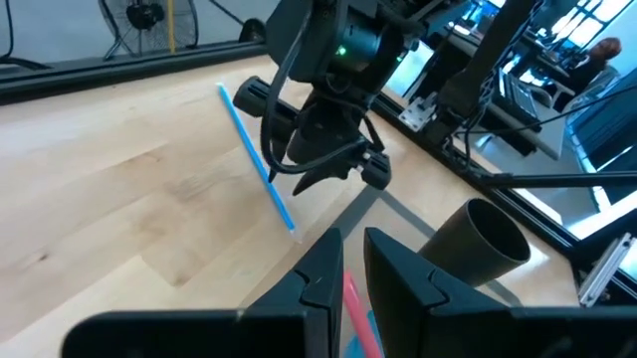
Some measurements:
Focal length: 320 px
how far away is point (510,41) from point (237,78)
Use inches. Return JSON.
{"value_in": 17}
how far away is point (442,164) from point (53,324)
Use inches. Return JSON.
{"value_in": 25}
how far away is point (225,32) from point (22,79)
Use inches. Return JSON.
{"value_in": 102}
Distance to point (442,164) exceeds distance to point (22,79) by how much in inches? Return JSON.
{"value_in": 13}
